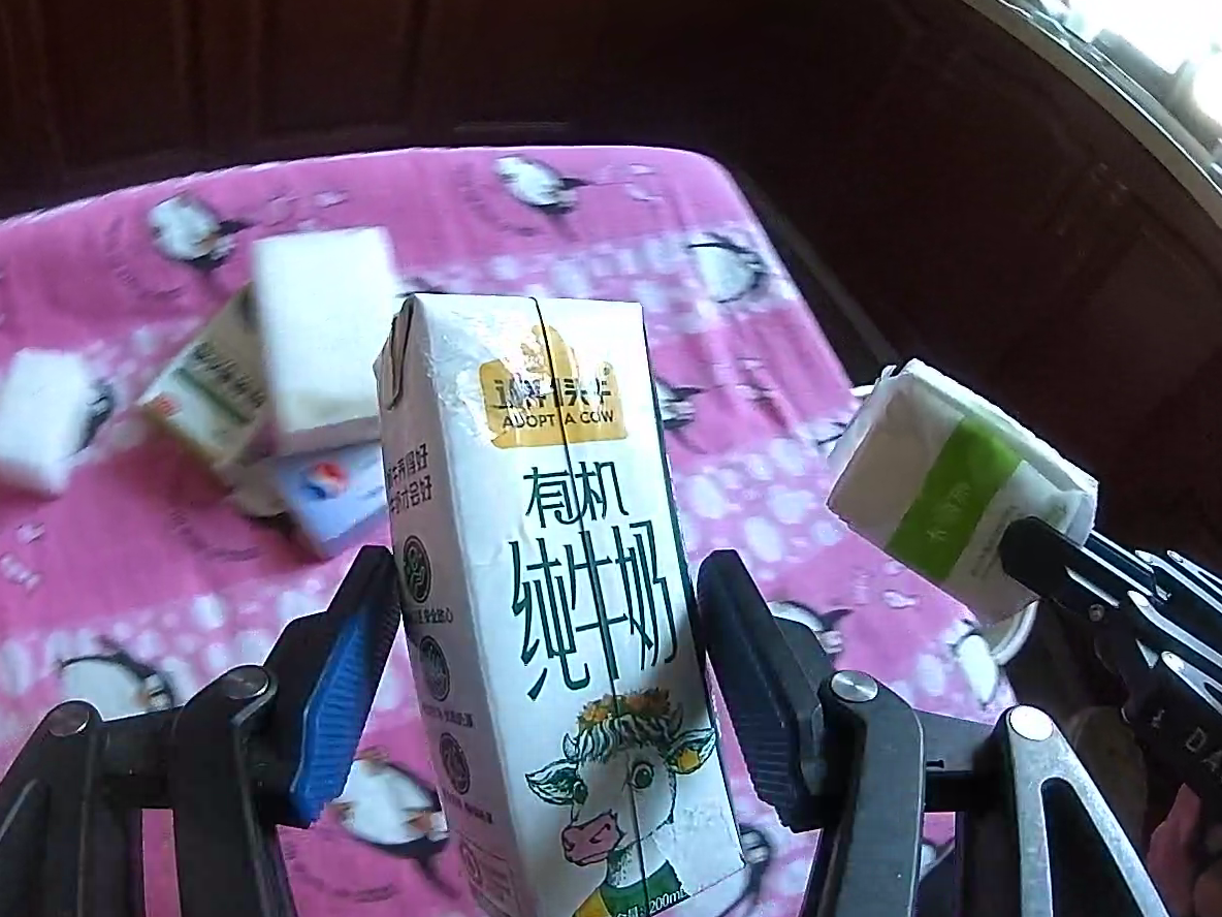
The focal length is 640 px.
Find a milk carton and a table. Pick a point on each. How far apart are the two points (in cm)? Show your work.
Milk carton: at (557, 615), depth ~ 9.4 cm
Table: at (40, 666), depth ~ 17.9 cm
Gap across the image ~ 21.6 cm
Depth gap = 17.9 - 9.4 = 8.5 cm
Distance = sqrt(gap across the image**2 + depth gap**2) = sqrt(21.6**2 + 8.5**2) = 23.2 cm
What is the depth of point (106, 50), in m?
0.757
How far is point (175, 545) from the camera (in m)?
0.228
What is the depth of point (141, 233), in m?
0.265
